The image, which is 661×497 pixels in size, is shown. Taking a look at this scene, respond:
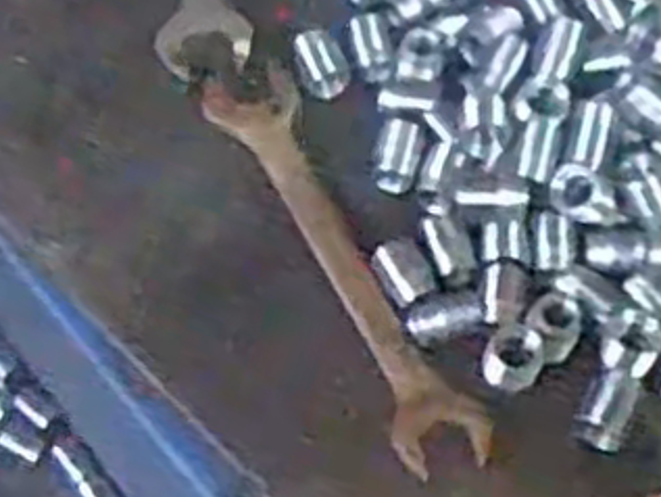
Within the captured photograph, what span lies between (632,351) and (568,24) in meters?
0.123

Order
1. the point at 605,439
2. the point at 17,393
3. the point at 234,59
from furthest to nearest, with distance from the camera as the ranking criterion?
the point at 17,393, the point at 234,59, the point at 605,439

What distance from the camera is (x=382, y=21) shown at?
530 mm

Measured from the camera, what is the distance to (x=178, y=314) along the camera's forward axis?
2.211 ft

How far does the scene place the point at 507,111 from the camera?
0.495m

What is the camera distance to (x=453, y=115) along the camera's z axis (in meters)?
0.509

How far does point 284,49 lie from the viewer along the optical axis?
1.721 feet

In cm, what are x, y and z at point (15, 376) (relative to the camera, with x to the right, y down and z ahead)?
(-16.2, 6.6, 68.5)

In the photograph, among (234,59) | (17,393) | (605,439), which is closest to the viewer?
(605,439)

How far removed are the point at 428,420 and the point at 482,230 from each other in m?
0.072

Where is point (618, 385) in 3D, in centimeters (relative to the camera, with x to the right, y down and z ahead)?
(9.6, 4.5, 46.2)

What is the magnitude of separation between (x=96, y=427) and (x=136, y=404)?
0.023 meters

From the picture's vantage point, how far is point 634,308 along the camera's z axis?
471 mm

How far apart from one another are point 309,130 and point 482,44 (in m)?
0.074

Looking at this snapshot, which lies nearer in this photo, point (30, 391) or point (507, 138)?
point (507, 138)

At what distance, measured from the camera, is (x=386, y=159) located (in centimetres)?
50.3

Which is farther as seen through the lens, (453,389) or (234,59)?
(234,59)

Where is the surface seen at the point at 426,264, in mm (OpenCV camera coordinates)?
(34, 5, 480)

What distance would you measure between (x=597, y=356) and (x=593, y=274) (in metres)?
0.031

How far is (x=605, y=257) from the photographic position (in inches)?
19.11

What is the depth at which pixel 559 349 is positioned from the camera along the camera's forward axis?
1.536ft

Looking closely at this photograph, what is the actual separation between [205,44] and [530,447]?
198 mm
